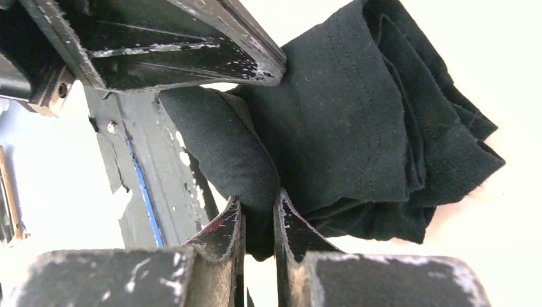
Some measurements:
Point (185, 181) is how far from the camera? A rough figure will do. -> 21 cm
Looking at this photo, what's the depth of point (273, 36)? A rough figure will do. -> 16 cm
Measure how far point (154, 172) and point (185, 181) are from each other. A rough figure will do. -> 4 cm
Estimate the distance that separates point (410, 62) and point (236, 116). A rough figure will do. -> 8 cm
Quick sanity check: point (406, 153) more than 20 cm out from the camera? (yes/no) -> no
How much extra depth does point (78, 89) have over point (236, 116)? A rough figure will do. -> 17 cm
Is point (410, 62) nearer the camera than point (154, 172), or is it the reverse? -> point (410, 62)
